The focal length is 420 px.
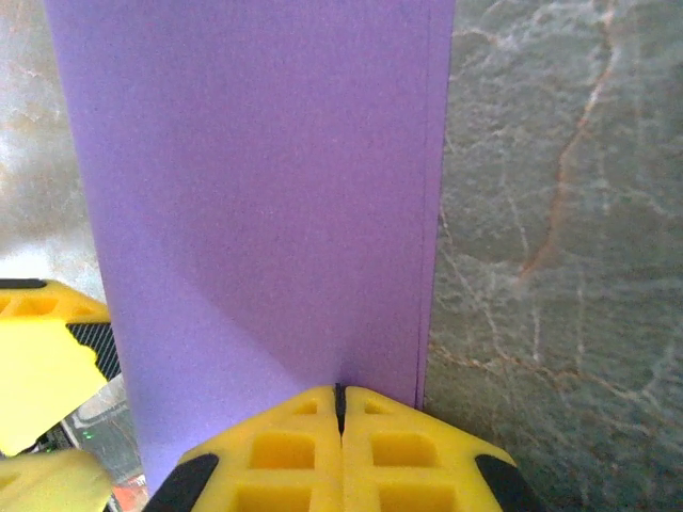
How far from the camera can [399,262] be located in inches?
2.90

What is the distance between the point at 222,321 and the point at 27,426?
0.087m

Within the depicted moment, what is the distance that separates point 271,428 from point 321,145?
0.166ft

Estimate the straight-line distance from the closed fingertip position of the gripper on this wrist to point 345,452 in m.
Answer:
0.029

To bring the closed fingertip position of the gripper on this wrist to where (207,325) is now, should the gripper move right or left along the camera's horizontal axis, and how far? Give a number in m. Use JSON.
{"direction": "left", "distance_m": 0.035}

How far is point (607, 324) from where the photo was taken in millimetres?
54

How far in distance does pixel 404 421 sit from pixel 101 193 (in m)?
0.090

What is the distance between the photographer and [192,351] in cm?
11.0

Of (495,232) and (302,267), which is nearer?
(495,232)

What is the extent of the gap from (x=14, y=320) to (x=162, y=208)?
62 mm

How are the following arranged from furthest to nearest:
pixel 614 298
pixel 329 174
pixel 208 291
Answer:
pixel 208 291
pixel 329 174
pixel 614 298

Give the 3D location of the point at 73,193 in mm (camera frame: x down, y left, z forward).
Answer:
(-29, 134, 204)

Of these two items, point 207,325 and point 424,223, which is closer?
point 424,223

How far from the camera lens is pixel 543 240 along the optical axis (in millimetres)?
57

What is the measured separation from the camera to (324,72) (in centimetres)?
7.1

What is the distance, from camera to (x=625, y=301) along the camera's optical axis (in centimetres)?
5.2

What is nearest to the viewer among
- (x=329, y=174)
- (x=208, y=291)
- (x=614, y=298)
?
(x=614, y=298)

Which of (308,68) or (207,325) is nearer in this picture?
(308,68)

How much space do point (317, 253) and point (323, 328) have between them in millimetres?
16

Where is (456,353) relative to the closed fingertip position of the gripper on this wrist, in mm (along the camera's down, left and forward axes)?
(-18, -19, -22)

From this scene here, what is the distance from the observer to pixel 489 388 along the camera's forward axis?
0.225ft

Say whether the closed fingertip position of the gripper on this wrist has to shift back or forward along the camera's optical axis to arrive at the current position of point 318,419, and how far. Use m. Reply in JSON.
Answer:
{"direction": "back", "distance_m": 0.019}

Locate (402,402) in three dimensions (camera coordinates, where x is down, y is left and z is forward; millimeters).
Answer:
(29, -11, 82)

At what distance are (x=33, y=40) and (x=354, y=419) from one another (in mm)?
225

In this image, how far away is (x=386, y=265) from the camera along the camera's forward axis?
75 mm

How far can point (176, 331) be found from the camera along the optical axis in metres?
0.111

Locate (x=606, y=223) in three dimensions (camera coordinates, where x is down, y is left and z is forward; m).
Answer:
(-0.004, -0.033, 0.052)
